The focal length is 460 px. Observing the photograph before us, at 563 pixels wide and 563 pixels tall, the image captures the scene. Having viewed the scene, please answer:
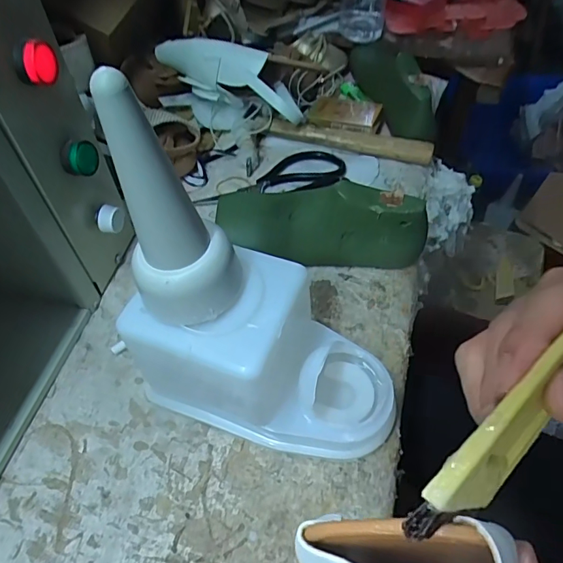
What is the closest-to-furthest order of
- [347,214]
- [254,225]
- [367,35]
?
[347,214], [254,225], [367,35]

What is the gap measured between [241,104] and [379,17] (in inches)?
11.74

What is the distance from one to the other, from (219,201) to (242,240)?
0.06 m

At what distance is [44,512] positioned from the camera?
1.161ft

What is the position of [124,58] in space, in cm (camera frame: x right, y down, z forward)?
(-19.8, -28.1, 58.6)

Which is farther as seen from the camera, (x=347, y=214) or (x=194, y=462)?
(x=347, y=214)

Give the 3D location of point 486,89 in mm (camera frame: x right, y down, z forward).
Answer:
(302, -282, 684)

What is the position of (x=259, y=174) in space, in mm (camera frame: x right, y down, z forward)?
(-27, -133, 575)

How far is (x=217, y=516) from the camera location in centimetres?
34.9

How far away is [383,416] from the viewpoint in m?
0.34

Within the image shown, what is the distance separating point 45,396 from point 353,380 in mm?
269

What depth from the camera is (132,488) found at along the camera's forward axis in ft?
1.19

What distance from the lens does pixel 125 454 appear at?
1.242 ft

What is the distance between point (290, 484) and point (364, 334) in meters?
0.15

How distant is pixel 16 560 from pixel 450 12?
2.607 ft

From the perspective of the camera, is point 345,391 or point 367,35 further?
point 367,35

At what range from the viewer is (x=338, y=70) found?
68.3 centimetres

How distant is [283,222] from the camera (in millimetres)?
472

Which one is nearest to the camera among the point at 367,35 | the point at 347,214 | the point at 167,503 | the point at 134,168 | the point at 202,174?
the point at 134,168

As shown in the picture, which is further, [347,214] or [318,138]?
[318,138]

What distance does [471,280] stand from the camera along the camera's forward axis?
2.873 ft

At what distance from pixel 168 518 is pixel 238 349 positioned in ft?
0.50

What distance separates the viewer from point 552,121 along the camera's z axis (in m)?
1.34
